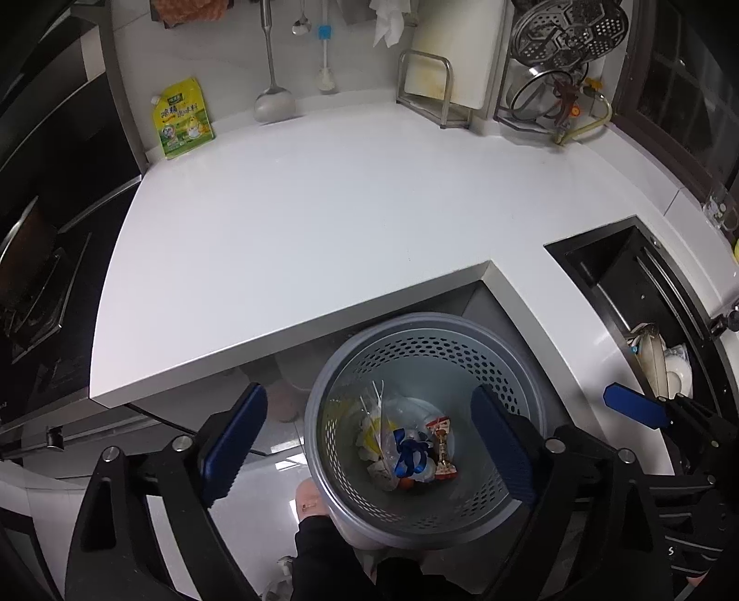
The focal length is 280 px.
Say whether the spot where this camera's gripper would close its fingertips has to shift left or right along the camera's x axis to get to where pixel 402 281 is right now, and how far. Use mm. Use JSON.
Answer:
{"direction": "right", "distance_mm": 32}

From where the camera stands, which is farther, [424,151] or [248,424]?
[424,151]

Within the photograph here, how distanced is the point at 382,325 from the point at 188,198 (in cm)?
36.6

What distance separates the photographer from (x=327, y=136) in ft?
1.54

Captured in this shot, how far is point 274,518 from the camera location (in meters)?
0.75

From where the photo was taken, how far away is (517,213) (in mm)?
349

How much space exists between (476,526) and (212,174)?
0.62 meters

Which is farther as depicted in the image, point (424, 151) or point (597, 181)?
point (597, 181)

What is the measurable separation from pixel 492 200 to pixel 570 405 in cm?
29.2

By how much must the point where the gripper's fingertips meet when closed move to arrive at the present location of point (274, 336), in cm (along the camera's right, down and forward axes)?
(-8.6, -1.1, 11.4)

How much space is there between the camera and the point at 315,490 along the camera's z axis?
0.76 m

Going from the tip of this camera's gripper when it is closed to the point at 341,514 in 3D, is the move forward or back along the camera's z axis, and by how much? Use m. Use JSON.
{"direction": "forward", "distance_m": 0.085}

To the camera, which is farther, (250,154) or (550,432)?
(250,154)

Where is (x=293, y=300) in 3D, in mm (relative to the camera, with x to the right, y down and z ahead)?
(-71, -8, 258)

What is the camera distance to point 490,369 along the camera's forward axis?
33.9cm

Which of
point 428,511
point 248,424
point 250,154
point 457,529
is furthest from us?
point 250,154

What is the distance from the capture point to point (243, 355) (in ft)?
0.81

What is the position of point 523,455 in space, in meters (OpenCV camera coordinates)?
(0.047, 0.044, 0.068)

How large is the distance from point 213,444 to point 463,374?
0.37 meters

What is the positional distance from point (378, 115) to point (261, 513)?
1256 mm

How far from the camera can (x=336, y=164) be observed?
1.313 feet

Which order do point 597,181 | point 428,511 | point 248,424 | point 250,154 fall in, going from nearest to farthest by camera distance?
point 248,424 → point 428,511 → point 250,154 → point 597,181

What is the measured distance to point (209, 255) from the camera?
291 mm

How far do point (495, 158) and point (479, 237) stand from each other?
0.871ft

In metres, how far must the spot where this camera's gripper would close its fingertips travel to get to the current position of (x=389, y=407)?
0.42

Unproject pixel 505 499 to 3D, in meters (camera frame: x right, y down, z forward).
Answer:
(0.143, 0.201, 0.224)

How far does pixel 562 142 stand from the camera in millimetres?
556
